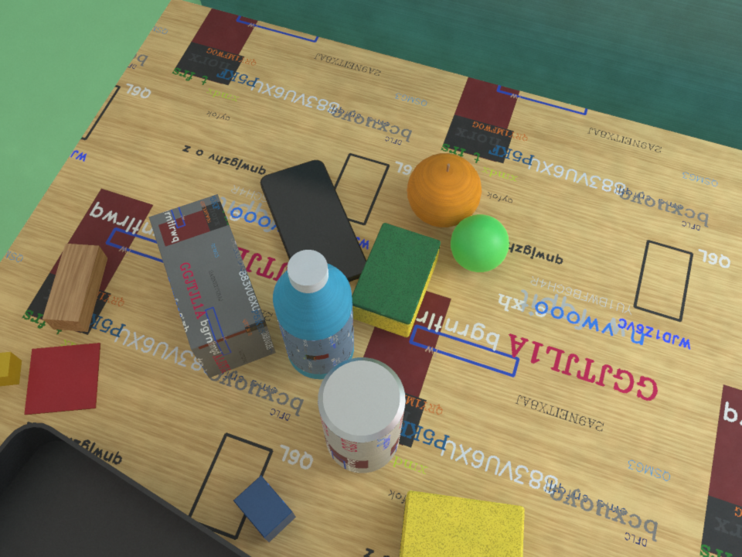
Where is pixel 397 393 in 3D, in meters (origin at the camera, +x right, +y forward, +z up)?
(0.020, 0.538, -0.086)

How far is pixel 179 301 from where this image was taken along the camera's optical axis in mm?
620

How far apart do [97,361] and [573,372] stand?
1.469 feet

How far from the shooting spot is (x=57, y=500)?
61.8 centimetres

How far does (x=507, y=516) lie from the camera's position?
588mm

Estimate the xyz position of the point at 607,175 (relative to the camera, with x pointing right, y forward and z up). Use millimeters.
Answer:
(255, 772, 110)

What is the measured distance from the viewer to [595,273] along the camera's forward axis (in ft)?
2.362

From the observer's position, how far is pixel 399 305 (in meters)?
0.662

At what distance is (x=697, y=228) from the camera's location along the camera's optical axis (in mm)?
743

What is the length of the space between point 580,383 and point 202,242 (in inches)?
14.63

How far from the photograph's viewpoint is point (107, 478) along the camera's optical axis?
0.626 m

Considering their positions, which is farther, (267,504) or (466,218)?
(466,218)

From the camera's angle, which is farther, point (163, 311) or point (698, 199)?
point (698, 199)

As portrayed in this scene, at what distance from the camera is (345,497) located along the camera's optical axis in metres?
0.623

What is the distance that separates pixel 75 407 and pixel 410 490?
12.34 inches

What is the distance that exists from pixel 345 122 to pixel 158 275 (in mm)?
266
